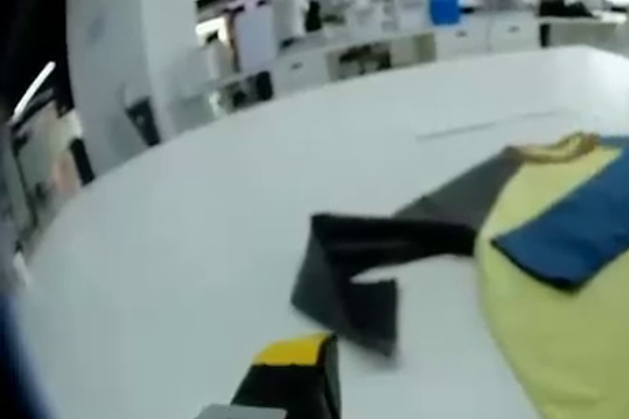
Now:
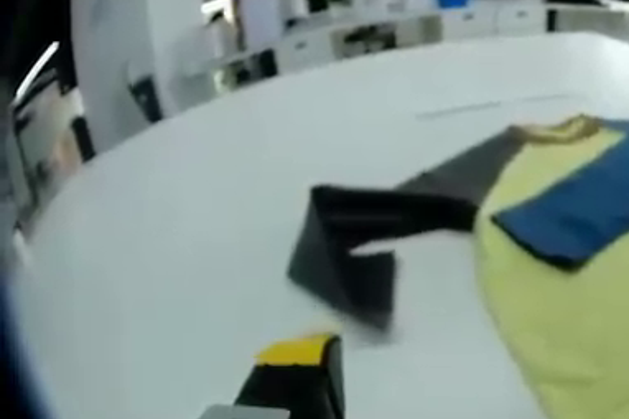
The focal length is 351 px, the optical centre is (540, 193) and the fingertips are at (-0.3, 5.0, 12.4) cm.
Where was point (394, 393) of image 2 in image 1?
[401, 418]
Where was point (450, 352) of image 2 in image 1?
[455, 376]
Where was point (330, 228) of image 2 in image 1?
[332, 256]
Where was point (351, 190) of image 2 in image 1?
[351, 218]
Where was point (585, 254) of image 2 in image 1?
[585, 275]
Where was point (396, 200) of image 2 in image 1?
[395, 227]
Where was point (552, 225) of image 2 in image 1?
[552, 246]
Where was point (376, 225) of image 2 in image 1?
[377, 252]
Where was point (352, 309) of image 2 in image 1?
[356, 335]
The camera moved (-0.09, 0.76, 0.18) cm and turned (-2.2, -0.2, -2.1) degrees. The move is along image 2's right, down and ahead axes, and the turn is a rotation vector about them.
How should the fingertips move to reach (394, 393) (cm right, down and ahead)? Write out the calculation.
In image 1: (401, 418)
Lens distortion: too large to triangulate
Estimated depth: about 17.9 cm
Right of the camera: about -9.1 cm
Down from the camera: about 12.4 cm
Offset = (right, down, depth) - fingertips = (-9.1, 12.4, 17.9) - (-0.3, 5.0, 12.4) = (-8.8, 7.4, 5.5) cm
Would closing now pinch that exact spot? no
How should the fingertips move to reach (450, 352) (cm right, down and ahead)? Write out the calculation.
In image 1: (455, 376)
Lens distortion: too large to triangulate
Estimated depth: about 20.8 cm
Right of the camera: about -5.9 cm
Down from the camera: about 10.4 cm
Offset = (right, down, depth) - fingertips = (-5.9, 10.4, 20.8) - (-0.3, 5.0, 12.4) = (-5.6, 5.4, 8.4) cm
Would closing now pinch that exact spot? no
